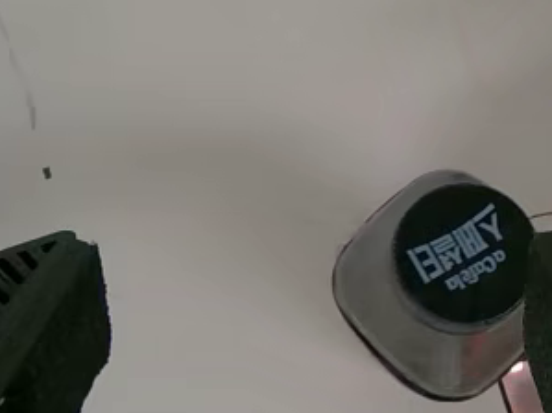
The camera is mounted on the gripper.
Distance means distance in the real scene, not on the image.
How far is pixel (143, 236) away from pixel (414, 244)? The actual distance between pixel (143, 236) and pixel (414, 244) is close to 0.212 metres.
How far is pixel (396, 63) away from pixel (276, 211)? The actual distance between pixel (396, 63) and pixel (276, 211) is close to 0.101 metres.
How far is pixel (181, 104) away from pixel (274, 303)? The actual distance between pixel (181, 104) and pixel (274, 303) is close to 0.116 metres.
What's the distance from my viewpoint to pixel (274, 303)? From where the picture was taken, pixel (274, 303) is about 0.355 metres away.
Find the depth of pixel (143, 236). The depth of pixel (143, 236) is 0.372 metres.
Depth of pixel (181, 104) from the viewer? Measured from the camera, pixel (181, 104) is 0.386 metres away.
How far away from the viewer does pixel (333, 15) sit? The range from the camera to pixel (333, 15) is 0.387 metres.
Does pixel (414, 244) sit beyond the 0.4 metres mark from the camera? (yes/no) no
